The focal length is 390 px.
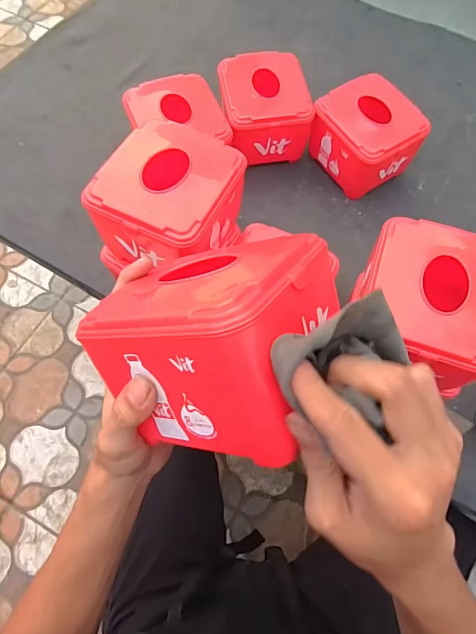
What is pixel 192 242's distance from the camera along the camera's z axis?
1.117 ft

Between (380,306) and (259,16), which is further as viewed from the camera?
(259,16)

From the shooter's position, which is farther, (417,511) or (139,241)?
(139,241)

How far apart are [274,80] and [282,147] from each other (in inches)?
3.39

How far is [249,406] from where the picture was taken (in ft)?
0.63

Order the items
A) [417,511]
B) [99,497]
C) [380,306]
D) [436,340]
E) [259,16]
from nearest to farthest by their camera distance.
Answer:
[417,511] → [380,306] → [99,497] → [436,340] → [259,16]

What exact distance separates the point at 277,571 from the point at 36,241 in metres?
0.56

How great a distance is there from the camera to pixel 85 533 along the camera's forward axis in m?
0.29

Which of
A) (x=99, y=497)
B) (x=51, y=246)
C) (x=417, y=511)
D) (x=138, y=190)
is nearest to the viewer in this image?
(x=417, y=511)

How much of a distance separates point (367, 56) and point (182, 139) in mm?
495

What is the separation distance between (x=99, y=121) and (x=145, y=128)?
304 mm

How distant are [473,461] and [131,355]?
43.0cm

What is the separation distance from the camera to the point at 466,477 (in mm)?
446

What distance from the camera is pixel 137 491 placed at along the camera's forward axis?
29.9 cm

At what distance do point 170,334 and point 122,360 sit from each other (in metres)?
0.05

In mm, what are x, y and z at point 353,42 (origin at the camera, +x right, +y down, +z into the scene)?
(206, -490, 688)

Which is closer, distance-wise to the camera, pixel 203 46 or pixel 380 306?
pixel 380 306

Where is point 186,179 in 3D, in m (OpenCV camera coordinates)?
(-0.047, -0.126, 0.357)

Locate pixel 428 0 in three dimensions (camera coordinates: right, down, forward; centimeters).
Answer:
(50.6, -84.0, 101.9)

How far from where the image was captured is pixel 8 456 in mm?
822

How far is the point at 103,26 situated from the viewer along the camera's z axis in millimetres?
683

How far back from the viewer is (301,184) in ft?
1.95

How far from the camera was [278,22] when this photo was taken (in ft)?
2.35
